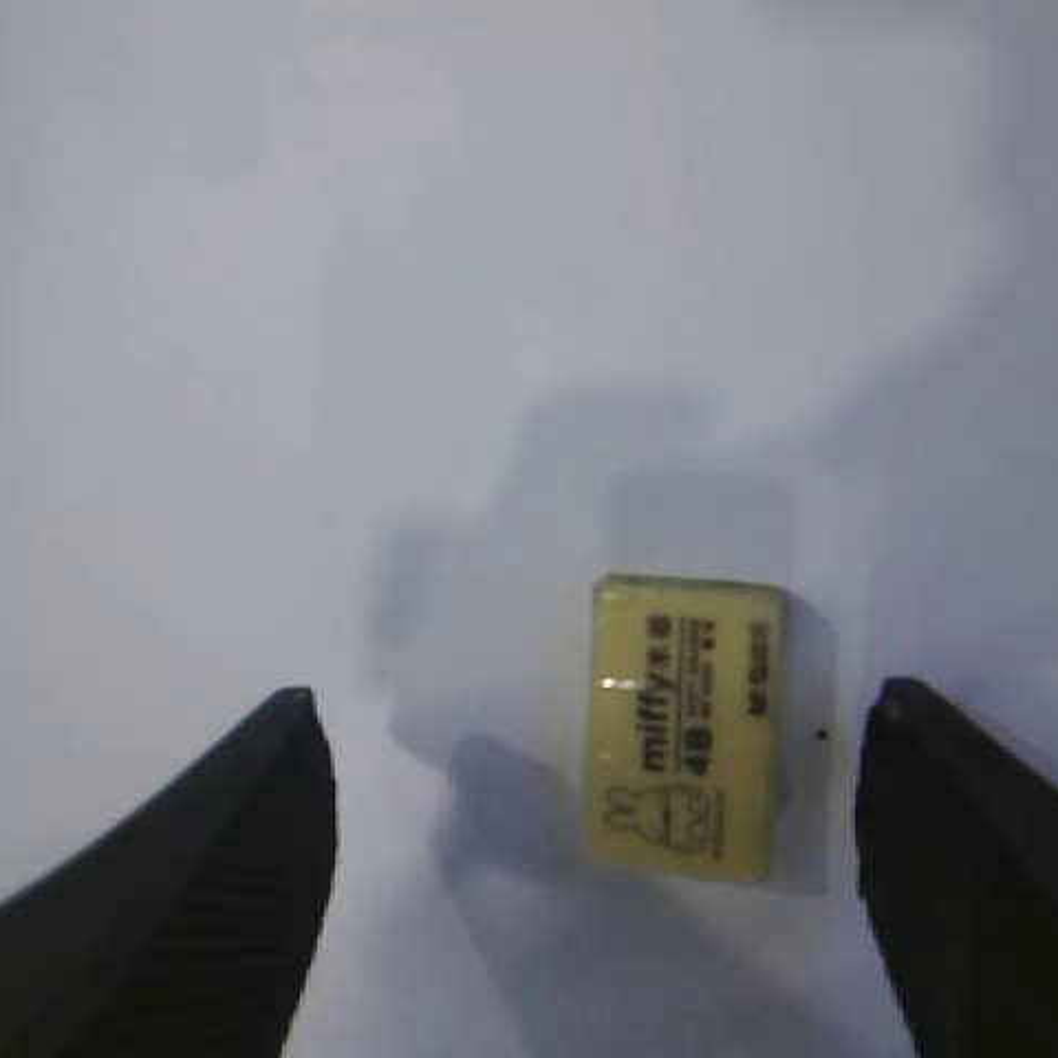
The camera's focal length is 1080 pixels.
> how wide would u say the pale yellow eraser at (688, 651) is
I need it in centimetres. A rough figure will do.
2
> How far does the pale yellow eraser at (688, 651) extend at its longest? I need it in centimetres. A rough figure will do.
3
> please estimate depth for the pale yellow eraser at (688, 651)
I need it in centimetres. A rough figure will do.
12
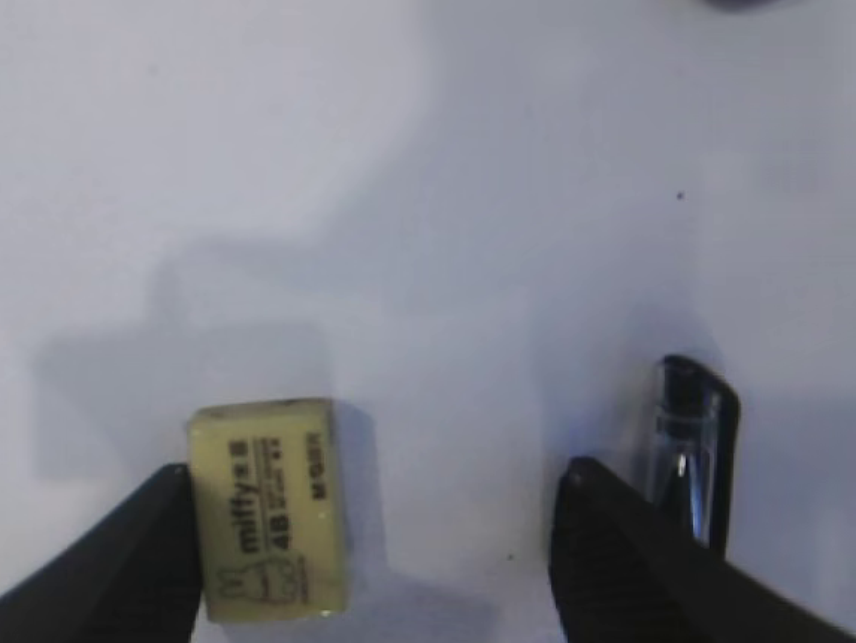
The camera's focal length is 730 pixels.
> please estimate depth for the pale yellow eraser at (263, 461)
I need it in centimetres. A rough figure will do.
11
